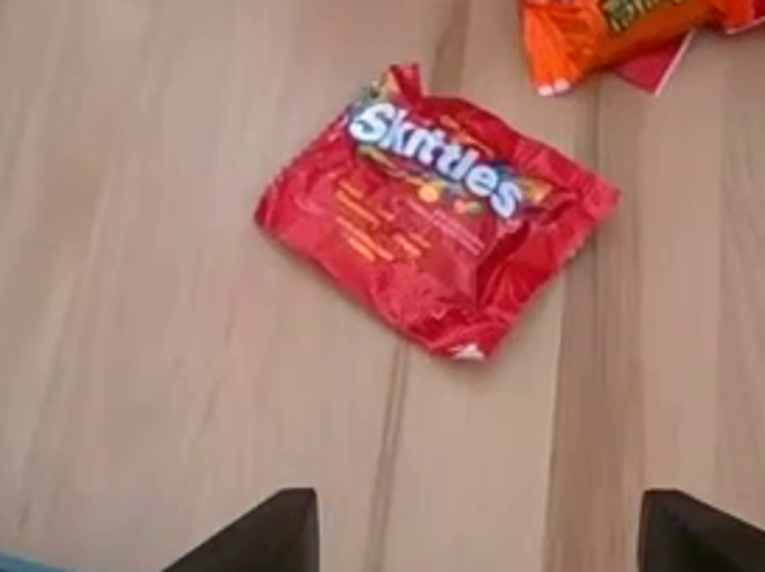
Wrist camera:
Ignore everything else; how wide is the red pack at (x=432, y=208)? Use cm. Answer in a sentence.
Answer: Edge to edge, the red pack at (x=432, y=208) spans 8.1 cm.
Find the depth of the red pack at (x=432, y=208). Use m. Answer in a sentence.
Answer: Seen from the camera, the red pack at (x=432, y=208) lies at a depth of 0.265 m.
